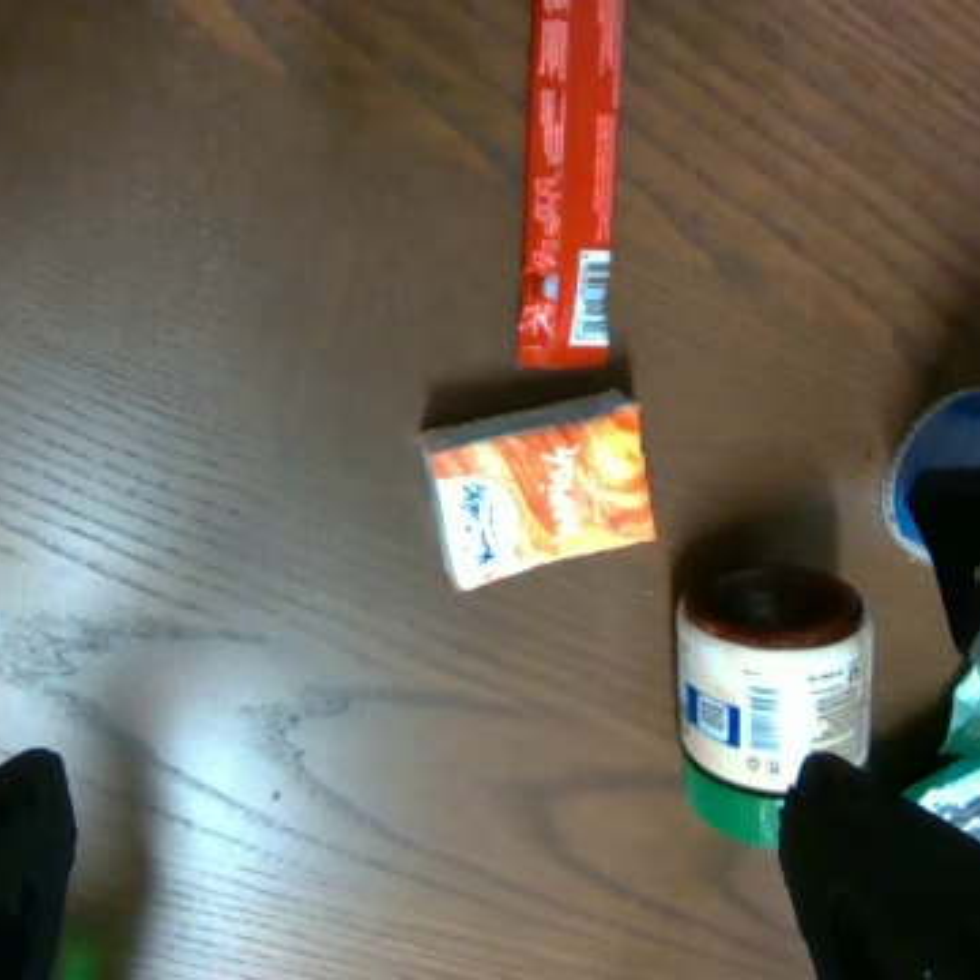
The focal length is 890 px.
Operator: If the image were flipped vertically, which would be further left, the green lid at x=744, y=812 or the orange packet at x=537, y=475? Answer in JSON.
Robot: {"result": "the orange packet"}
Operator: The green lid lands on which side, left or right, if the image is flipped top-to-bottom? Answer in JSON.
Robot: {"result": "right"}
